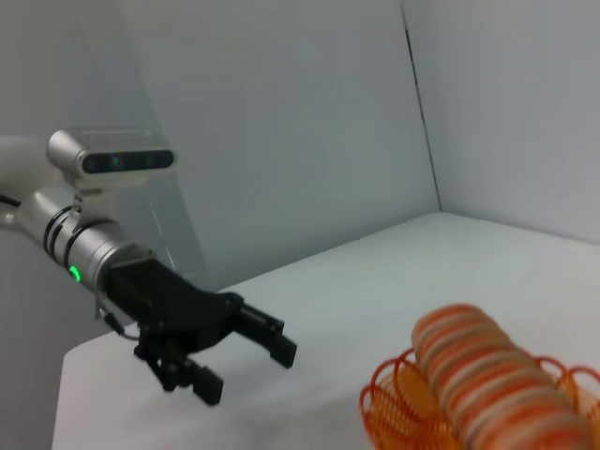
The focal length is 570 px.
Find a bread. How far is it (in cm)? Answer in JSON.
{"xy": [501, 402], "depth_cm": 32.9}
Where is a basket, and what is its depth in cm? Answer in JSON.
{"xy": [403, 416], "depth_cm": 40.6}
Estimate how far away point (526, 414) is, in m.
0.318
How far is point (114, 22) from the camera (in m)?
0.783
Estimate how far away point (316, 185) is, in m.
0.880
